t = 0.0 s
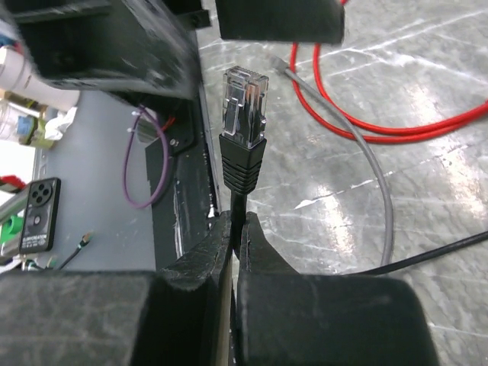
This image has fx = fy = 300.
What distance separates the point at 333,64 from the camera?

36.0 centimetres

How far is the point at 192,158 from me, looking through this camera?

45.2 centimetres

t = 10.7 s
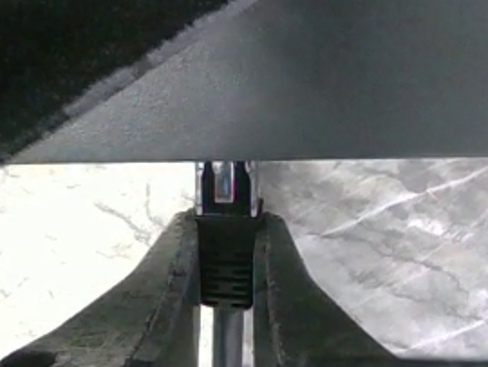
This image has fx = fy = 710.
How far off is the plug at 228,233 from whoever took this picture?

13.7 centimetres

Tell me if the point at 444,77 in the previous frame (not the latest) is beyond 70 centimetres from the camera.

No

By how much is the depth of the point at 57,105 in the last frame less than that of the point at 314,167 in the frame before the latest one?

27.8 centimetres

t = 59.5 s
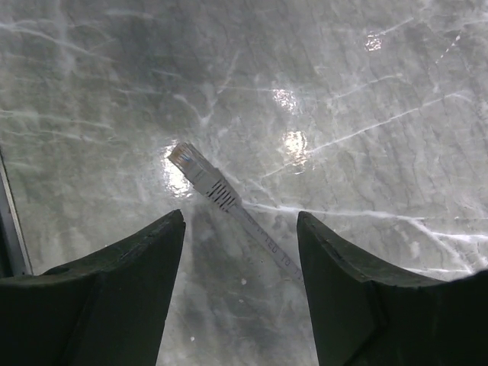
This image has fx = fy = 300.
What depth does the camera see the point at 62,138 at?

17.0 centimetres

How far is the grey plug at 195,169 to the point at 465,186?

15.3 centimetres

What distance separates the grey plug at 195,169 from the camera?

17.0 centimetres

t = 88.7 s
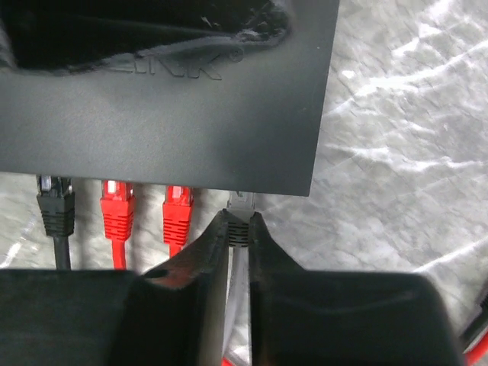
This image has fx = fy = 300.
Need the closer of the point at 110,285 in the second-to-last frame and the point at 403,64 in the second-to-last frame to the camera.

The point at 110,285 in the second-to-last frame

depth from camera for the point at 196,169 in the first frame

44.2 centimetres

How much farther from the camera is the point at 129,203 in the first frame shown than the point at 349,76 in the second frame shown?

39.7 centimetres

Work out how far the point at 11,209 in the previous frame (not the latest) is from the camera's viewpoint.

17.1 centimetres

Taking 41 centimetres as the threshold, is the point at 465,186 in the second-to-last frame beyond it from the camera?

No

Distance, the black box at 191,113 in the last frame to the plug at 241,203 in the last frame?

4.7 centimetres

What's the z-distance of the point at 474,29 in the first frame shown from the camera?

28.3 centimetres

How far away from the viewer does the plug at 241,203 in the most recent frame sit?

14.0 centimetres

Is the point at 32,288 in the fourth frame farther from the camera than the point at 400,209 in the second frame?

No

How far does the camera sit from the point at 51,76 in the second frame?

6.2 centimetres

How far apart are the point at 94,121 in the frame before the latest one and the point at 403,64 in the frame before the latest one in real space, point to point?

17.8 centimetres

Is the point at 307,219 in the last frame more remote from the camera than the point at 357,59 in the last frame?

Yes

